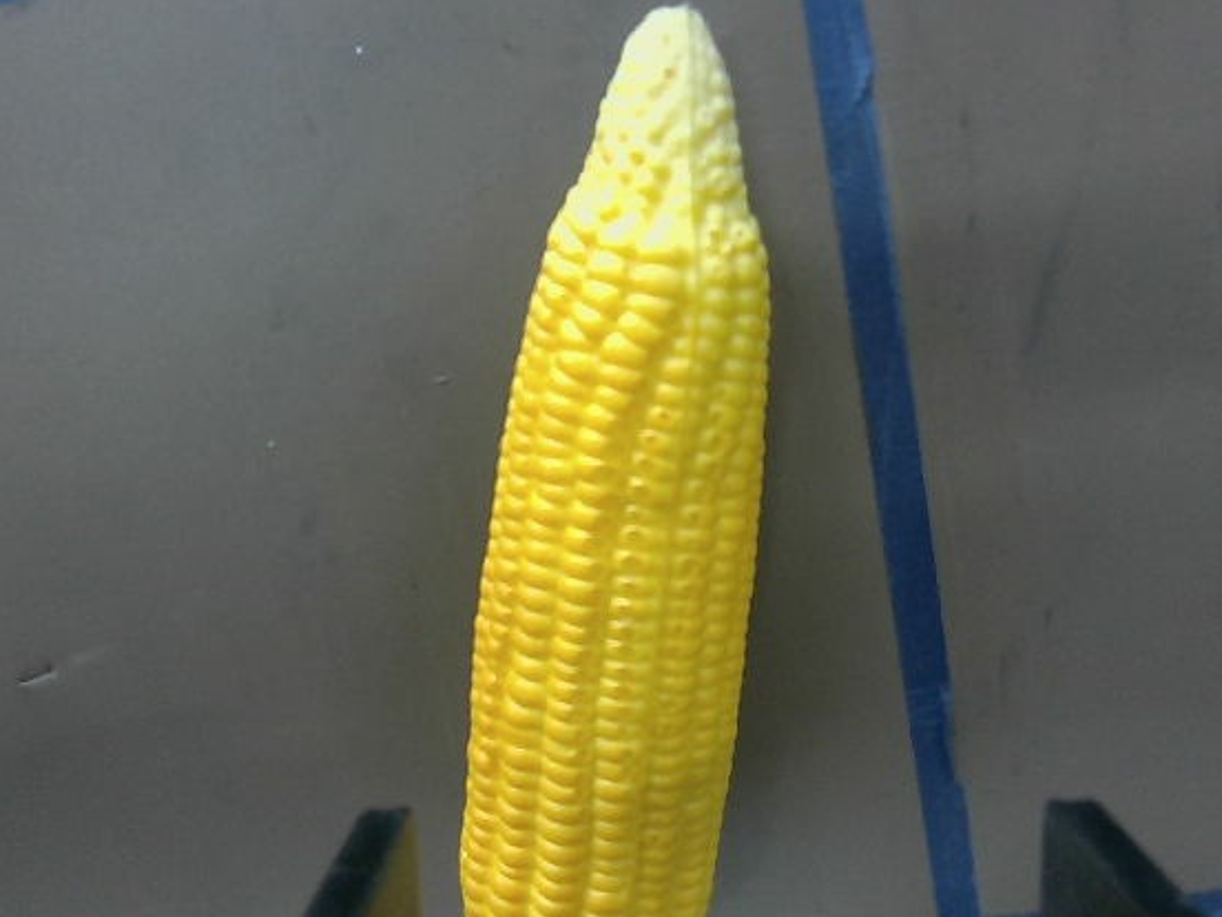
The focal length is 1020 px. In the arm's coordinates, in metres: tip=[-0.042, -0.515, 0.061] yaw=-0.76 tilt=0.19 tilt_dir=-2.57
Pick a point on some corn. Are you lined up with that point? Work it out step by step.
Corn: at (623, 534)
Going straight down, the gripper lands at: (717, 747)
Error right in the picture ~ -0.016 m
Error up in the picture ~ 0.043 m
Picture right, in the arm's axes = (cos(yaw), sin(yaw)) = (cos(-0.76), sin(-0.76)) = (0.725, -0.689)
Picture up, in the arm's axes = (-sin(yaw), cos(yaw)) = (0.689, 0.725)
Move = error right * picture right + error up * picture up = -0.016 * (0.725, -0.689) + 0.043 * (0.689, 0.725) = (0.018, 0.042) m
Target = tip + move = (-0.042, -0.515) + (0.018, 0.042) = (-0.024, -0.473) m
Distance to move = sqrt(0.018**2 + 0.042**2) = 0.046 m
Lined up (within 0.02 m)? 0.046 >= 0.02, so no
